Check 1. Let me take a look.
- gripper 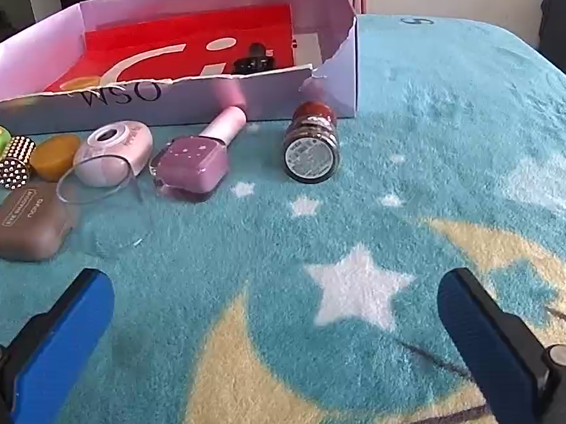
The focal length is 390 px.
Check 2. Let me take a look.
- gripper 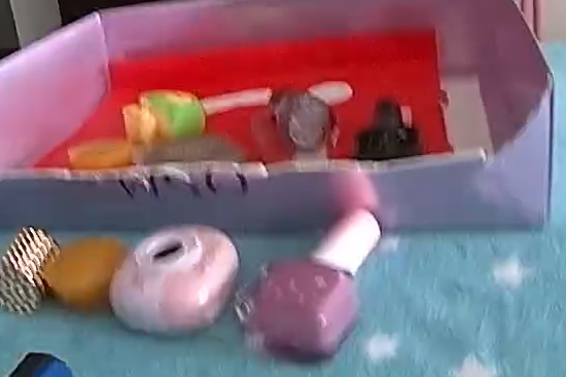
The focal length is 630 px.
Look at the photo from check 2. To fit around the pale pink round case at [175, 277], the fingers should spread 0.046 m.
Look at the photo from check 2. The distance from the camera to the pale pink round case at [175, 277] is 0.218 m.
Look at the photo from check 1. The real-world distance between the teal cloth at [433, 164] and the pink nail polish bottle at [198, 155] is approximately 0.128 m.
